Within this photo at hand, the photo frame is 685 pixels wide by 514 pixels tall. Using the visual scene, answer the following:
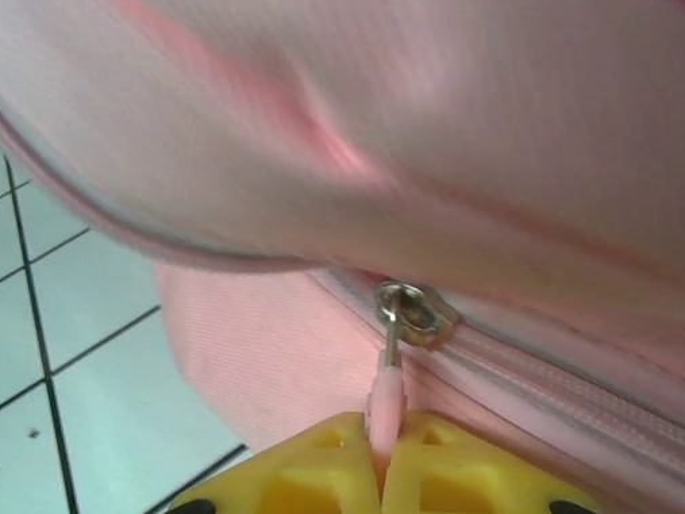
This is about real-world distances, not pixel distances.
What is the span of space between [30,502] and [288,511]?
209 mm

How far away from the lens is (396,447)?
7.7 centimetres

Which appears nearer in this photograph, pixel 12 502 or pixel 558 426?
pixel 558 426

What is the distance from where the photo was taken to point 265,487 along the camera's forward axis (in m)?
0.070

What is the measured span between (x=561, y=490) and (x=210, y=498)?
0.043 meters

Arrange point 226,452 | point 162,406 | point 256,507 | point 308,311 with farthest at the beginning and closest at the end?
point 162,406, point 226,452, point 308,311, point 256,507

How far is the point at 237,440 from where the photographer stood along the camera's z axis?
0.719 feet

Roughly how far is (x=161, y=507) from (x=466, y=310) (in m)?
0.177

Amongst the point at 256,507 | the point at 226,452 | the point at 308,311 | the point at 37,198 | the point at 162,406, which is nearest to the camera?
the point at 256,507

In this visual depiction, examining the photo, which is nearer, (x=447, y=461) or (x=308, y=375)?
(x=447, y=461)

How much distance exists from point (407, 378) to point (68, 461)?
0.675 ft

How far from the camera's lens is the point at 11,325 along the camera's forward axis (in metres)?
0.306

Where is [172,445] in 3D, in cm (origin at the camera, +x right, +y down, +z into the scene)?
(-7.1, 7.9, 22.6)

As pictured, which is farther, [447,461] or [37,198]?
[37,198]

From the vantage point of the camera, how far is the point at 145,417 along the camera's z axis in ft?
0.785

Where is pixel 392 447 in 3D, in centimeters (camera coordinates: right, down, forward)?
(0.7, 2.8, 7.8)

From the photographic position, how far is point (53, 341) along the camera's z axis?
288 mm

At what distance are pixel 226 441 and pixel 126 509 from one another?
0.148 feet

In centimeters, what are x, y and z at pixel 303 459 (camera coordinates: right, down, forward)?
(-0.5, 2.8, 7.5)

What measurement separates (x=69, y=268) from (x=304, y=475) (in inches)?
11.77

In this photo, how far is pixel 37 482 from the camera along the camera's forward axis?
23.4 centimetres

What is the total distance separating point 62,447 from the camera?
24.2 centimetres

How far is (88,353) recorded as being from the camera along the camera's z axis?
10.80 inches
